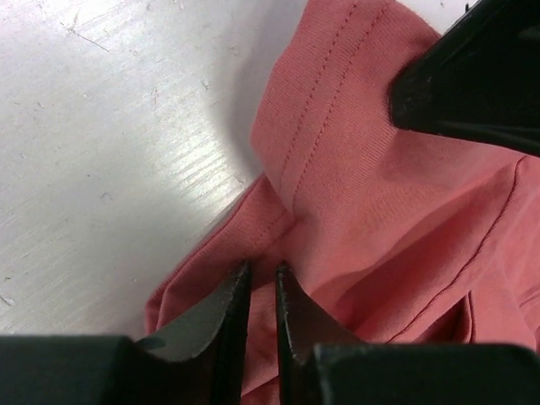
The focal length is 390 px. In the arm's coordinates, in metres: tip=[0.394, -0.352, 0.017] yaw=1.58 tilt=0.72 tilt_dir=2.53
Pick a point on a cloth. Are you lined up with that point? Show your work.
Cloth: pixel (420, 237)
Going straight down, the gripper lands at: (258, 285)
Gap right in the picture: about 0.074 m
Gap up in the picture: about 0.011 m
Picture right, in the arm's axes = (cos(yaw), sin(yaw)) = (cos(1.58), sin(1.58)) = (-0.009, 1.000)
Picture up, in the arm's axes = (-sin(yaw), cos(yaw)) = (-1.000, -0.009)
Move = gap right * picture right + gap up * picture up = 0.074 * (-0.009, 1.000) + 0.011 * (-1.000, -0.009) = (-0.012, 0.074) m
New position = tip + move = (0.394, -0.352) + (-0.012, 0.074) = (0.382, -0.278) m
Length of the move = sqrt((-0.012)^2 + 0.074^2) = 0.075 m
Lined up (within 0.02 m)? 0.075 >= 0.02, so no
